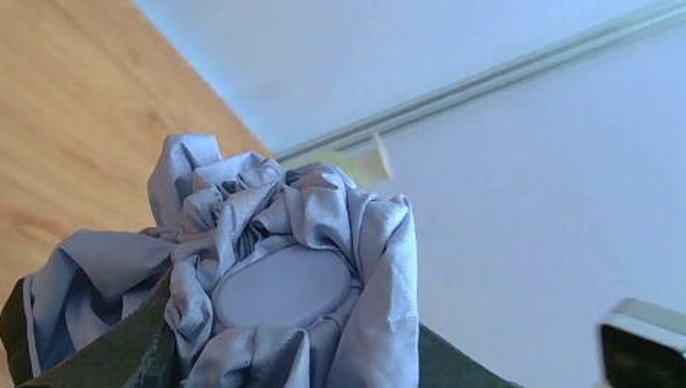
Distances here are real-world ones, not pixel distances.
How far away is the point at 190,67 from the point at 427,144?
409mm

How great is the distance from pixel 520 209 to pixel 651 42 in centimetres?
31.3

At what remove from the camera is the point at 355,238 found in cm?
10.9

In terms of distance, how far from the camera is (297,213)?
11.3cm

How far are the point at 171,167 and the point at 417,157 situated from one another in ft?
2.907

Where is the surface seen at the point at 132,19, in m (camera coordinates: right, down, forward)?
(-0.230, -0.190, 0.664)

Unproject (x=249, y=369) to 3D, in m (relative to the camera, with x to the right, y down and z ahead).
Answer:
(-0.014, 0.025, 0.089)

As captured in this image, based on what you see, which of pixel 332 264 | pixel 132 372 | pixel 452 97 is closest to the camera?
pixel 132 372

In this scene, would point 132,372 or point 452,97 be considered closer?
point 132,372

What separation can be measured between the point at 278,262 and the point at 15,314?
0.065 m

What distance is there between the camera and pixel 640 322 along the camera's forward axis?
28.9 cm

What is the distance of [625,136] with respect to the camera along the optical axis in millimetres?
912

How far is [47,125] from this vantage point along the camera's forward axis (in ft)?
1.464

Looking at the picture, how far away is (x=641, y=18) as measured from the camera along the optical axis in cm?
95.1

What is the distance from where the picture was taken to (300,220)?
112 mm

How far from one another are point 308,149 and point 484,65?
30.8cm

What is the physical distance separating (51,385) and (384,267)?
5.1 centimetres

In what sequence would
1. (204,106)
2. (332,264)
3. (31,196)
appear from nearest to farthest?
(332,264) < (31,196) < (204,106)

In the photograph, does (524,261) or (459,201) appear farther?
(459,201)

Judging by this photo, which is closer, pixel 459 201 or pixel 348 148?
pixel 459 201

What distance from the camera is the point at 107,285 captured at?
0.413 ft

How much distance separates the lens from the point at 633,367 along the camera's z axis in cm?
29.1

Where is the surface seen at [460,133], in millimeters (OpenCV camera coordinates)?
(181, -94, 1003)
